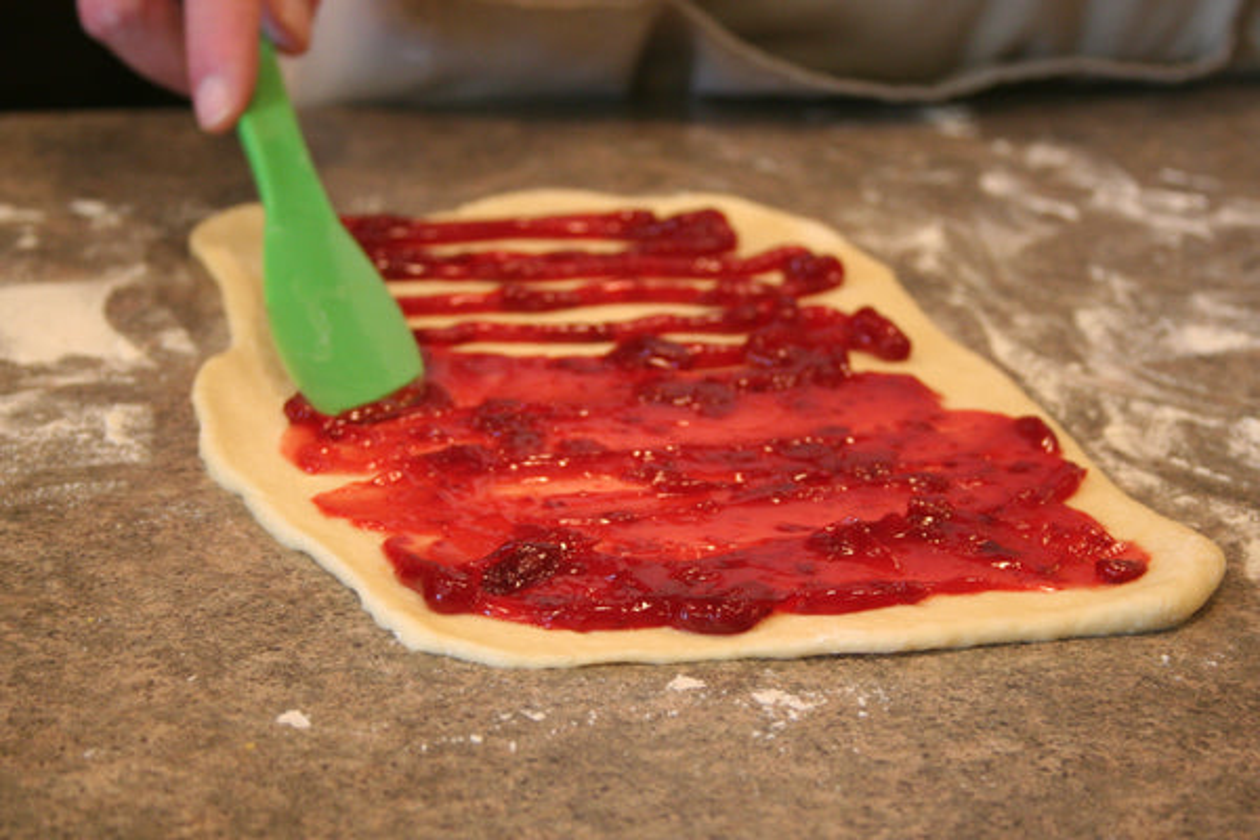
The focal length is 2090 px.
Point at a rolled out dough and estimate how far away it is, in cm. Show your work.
Position in the image: (477, 637)
Edge pixels: (200, 410), (1216, 561)
Apparent size = sqrt((1216 - 200)**2 + (561 - 410)**2) = 1027 px
Real size ~ 32.4 cm
Depth = focal length * real size / apparent size = 2090 * 32.4 / 1027 = 65.9 cm
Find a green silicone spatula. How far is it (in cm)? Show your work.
Position in the image: (318, 269)
Edge pixels: (263, 43), (364, 400)
Apparent size = sqrt((364 - 263)**2 + (400 - 43)**2) = 371 px
Real size ~ 12.8 cm
Depth = focal length * real size / apparent size = 2090 * 12.8 / 371 = 72.1 cm
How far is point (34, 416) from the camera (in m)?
0.719
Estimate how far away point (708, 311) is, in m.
0.803
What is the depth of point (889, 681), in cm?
61.5
